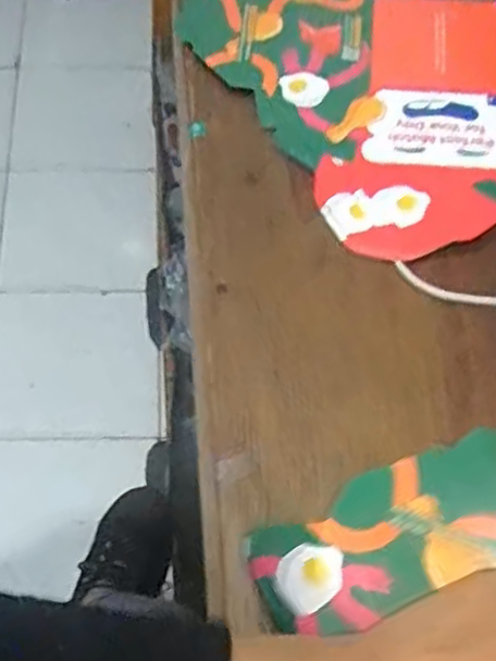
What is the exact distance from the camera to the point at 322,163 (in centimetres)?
47.5

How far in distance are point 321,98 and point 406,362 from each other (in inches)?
7.52

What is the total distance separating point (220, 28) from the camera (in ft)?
1.74

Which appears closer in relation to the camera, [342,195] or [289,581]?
[289,581]

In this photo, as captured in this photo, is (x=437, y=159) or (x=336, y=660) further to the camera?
(x=437, y=159)

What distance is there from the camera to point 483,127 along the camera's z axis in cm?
48.9

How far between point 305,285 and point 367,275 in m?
0.04

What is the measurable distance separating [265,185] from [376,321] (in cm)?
10.7

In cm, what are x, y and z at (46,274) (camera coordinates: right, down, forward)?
(-44.7, -11.8, 163.5)

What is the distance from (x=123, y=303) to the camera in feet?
4.63

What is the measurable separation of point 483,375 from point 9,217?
134.3 cm

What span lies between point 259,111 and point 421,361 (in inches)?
7.63

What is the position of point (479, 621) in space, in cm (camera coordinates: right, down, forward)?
(8.9, 11.3, 28.2)

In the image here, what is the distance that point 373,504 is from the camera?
1.046 feet

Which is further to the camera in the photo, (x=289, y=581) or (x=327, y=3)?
(x=327, y=3)

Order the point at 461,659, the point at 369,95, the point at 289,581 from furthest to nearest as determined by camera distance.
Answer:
the point at 369,95 → the point at 289,581 → the point at 461,659

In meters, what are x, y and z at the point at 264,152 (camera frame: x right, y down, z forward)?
(0.008, -0.104, 0.478)

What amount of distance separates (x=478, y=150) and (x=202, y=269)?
7.12 inches

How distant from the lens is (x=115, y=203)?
161.0 cm

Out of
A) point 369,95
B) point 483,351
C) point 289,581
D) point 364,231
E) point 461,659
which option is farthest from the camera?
point 369,95

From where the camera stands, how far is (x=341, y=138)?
483mm

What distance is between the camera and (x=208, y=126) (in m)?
0.49

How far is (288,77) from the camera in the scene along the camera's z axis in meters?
0.51
